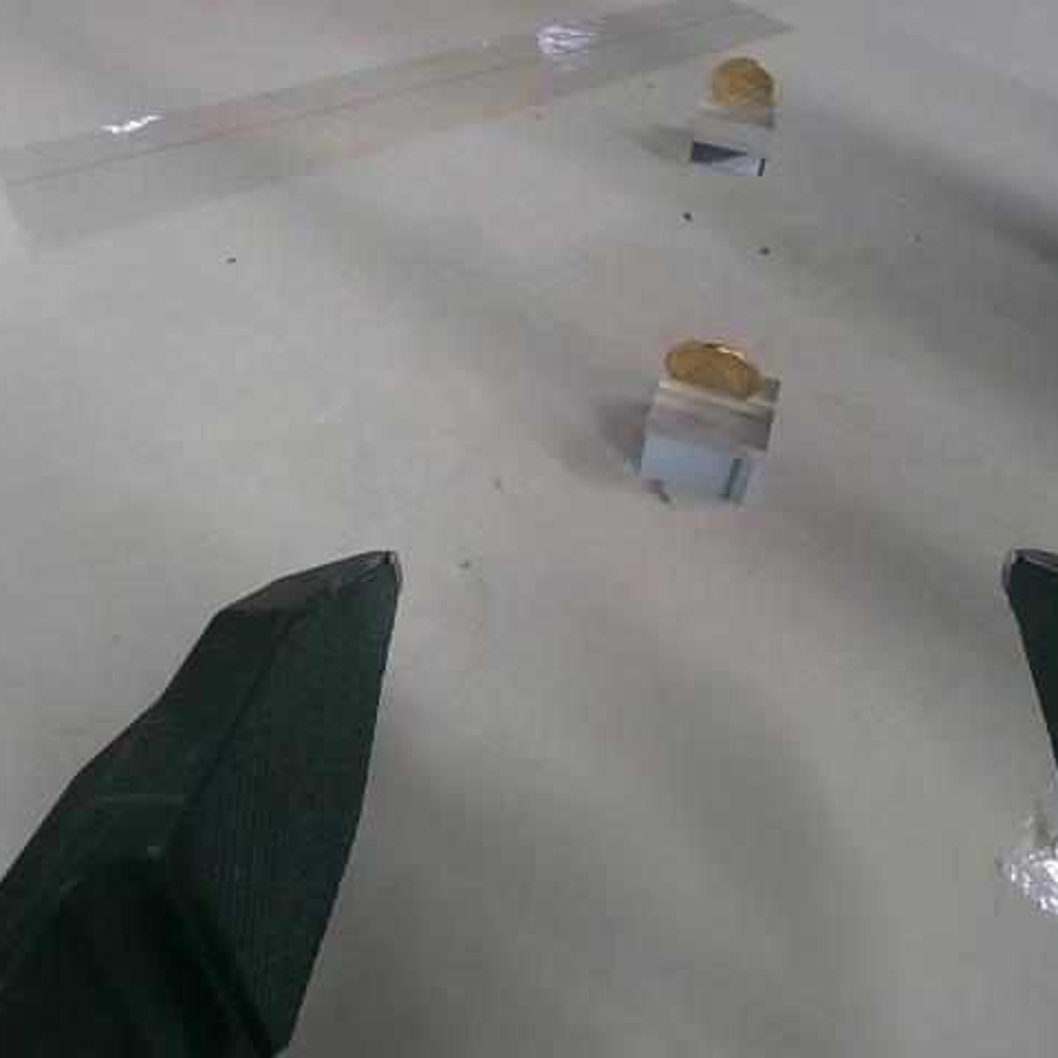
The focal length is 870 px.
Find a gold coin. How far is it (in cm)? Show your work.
Location: (708, 364)
Opposite edges: (668, 352), (758, 381)
Apparent size = sqrt((758 - 668)^2 + (381 - 352)^2) = 95 px
Physical size ≈ 2.3 cm
Depth = focal length * physical size / apparent size = 870 * 2.3 / 95 = 21.1 cm
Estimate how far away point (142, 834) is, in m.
0.056
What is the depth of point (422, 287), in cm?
25.0
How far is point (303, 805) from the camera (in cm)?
7.2
